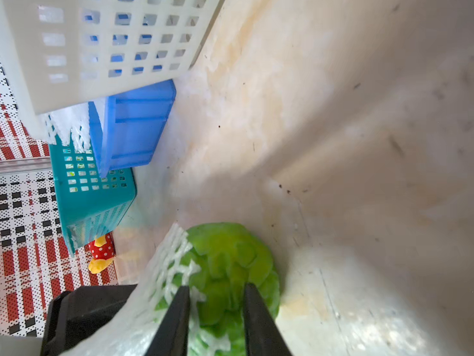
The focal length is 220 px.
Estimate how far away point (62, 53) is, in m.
0.104
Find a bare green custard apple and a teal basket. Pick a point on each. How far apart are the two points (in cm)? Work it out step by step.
Bare green custard apple: pixel (232, 255), depth: about 10.9 cm
Teal basket: pixel (94, 200), depth: about 30.8 cm
Gap across the image: about 17.7 cm
Depth gap = 30.8 - 10.9 = 19.9 cm
Total distance = sqrt(gap across the image^2 + depth gap^2) = sqrt(17.7^2 + 19.9^2) = 26.6 cm
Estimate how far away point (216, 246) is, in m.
0.111
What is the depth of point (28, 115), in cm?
12.6
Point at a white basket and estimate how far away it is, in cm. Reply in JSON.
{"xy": [85, 44], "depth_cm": 10.7}
